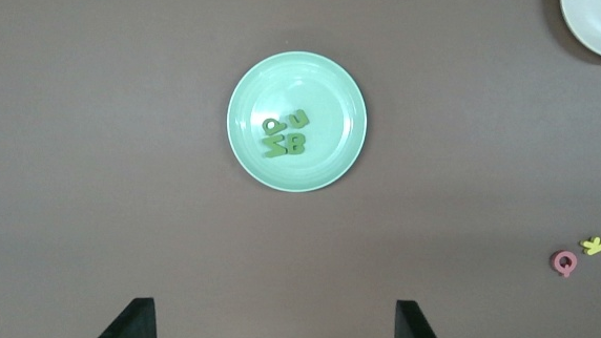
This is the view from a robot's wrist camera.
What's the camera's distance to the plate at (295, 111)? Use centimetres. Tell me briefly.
Seen from the camera, the plate at (295, 111) lies at a depth of 60.0 centimetres.
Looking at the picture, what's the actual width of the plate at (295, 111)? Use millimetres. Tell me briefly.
The estimated width of the plate at (295, 111) is 199 millimetres.
